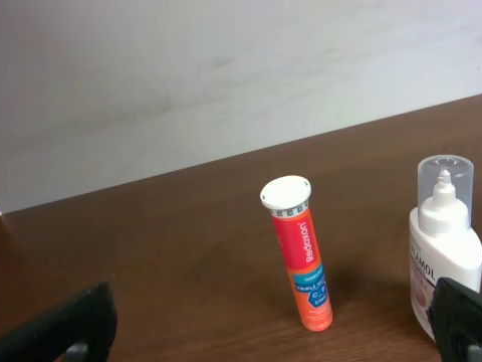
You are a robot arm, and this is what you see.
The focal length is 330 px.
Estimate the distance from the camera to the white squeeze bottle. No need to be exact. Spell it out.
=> One hundred ninety-nine millimetres.
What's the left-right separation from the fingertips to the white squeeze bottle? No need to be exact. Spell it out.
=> Right: one hundred five millimetres.
